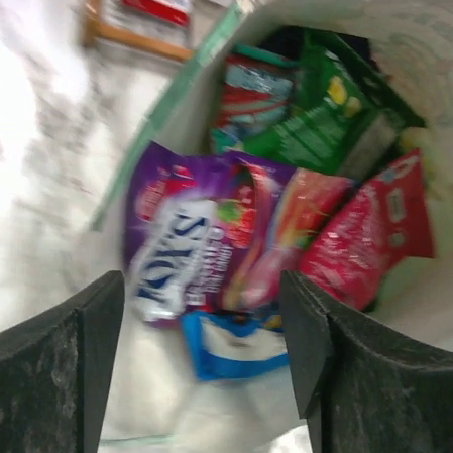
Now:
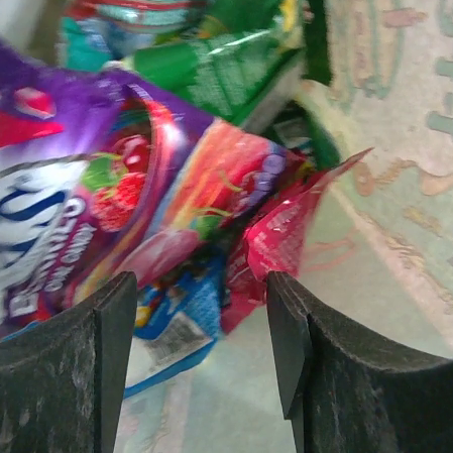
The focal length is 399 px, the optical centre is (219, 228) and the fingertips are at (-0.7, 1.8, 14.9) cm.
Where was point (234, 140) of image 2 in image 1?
[317, 181]
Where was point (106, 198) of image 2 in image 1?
[235, 226]
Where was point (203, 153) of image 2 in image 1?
[294, 192]
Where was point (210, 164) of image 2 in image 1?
[301, 199]
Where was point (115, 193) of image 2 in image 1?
[240, 223]
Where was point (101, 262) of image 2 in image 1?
[238, 271]
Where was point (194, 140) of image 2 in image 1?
[284, 184]
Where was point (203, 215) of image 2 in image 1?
[304, 235]
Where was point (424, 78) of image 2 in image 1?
out of view
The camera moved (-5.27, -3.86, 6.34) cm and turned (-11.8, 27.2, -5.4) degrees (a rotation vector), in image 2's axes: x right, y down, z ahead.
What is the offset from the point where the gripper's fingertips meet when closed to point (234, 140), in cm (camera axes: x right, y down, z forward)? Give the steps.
Same point in image 1: (317, 181)
Lens distortion: small
Corrected for the turn = (317, 181) rotated by (11.8, -27.2, 5.4) degrees = (132, 94)
Parallax in x = 132 − 234 = -102 px
Pixels from centre = 132 − 219 = -87 px
Depth = (focal length × move right − pixels from centre × move ahead) / parallax = (399 × (-5.27) − (-87) × 6.34) / (-102) = (-2102.73 − (-551.58)) / (-102) = -1551.15 / (-102) = 15.2 cm
Right of the camera = (x − centre x) × depth / focal length = (234 − 219) × 15.2 / 399 = 0.6 cm
Down from the camera = (y − centre y) × depth / focal length = (140 − 228) × 15.2 / 399 = -3.4 cm
From the fingertips = (right, down, depth) − fingertips = (0.6, -3.4, 15.2) − (-0.7, 1.8, 14.9) = (1.3, -5.2, 0.3) cm
Would closing now pinch that exact spot? no
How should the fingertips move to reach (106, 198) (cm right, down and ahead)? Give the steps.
Same point in image 1: (235, 226)
Lens distortion: small
Corrected for the turn = (235, 226) rotated by (11.8, -27.2, 5.4) degrees = (36, 128)
Parallax in x = 36 − 106 = -70 px
Pixels from centre = 36 − 219 = -183 px
Depth = (focal length × move right − pixels from centre × move ahead) / parallax = (399 × (-5.27) − (-183) × 6.34) / (-70) = (-2102.73 − (-1160.22)) / (-70) = -942.51 / (-70) = 13.5 cm
Right of the camera = (x − centre x) × depth / focal length = (106 − 219) × 13.5 / 399 = -3.8 cm
Down from the camera = (y − centre y) × depth / focal length = (198 − 228) × 13.5 / 399 = -1.0 cm
From the fingertips = (right, down, depth) − fingertips = (-3.8, -1.0, 13.5) − (-0.7, 1.8, 14.9) = (-3.1, -2.8, -1.4) cm
Would closing now pinch that exact spot? no
